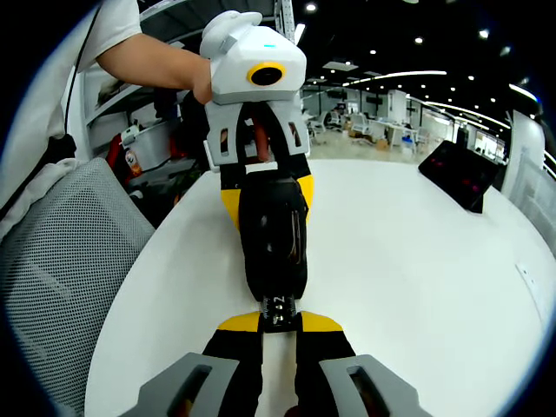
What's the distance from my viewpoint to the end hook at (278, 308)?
The depth is 11.7 centimetres.
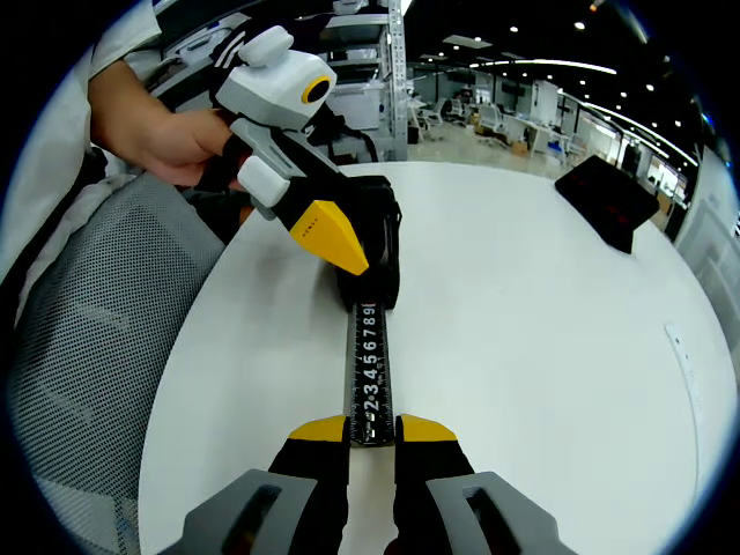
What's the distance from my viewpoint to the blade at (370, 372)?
The depth is 13.3 centimetres.
